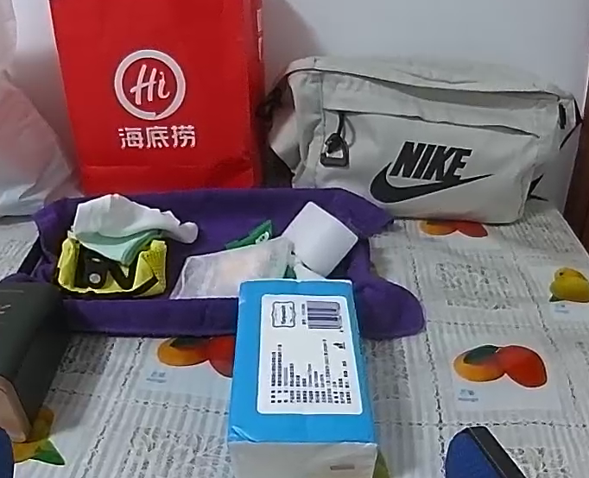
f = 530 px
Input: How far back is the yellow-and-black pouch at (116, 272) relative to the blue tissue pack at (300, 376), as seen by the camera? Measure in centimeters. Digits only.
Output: 15.2
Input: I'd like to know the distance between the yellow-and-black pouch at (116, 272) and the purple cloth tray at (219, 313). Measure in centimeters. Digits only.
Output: 12.3
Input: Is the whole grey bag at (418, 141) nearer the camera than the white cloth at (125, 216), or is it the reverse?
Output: white cloth
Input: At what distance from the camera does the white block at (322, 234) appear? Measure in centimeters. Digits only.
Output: 48.2
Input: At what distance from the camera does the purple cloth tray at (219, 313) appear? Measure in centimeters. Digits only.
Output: 42.9
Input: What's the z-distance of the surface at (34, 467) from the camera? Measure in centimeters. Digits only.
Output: 31.7
